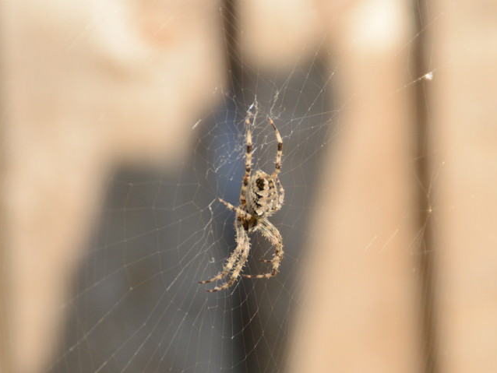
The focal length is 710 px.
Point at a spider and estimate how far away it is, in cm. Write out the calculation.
Pixel: (255, 214)
Opposite edges: (230, 286), (272, 119)
Apparent span = √((272 − 230)² + (286 − 119)²) = 172 px
Actual span ≈ 2.9 cm
Distance from the camera = focal length × actual span / apparent span = 710 × 2.9 / 172 = 12.0 cm
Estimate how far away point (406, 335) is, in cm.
12.9
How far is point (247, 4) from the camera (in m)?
0.118
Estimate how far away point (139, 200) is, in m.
0.105
